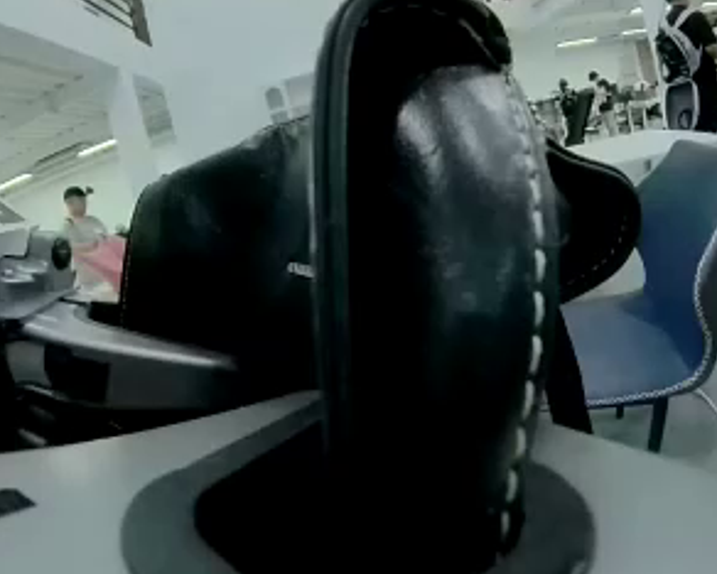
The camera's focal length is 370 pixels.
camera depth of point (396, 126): 8.0 cm
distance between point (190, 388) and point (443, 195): 13.8 cm
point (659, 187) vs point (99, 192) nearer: Point (659, 187)
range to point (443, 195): 7.8 cm
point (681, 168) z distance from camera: 56.2 cm
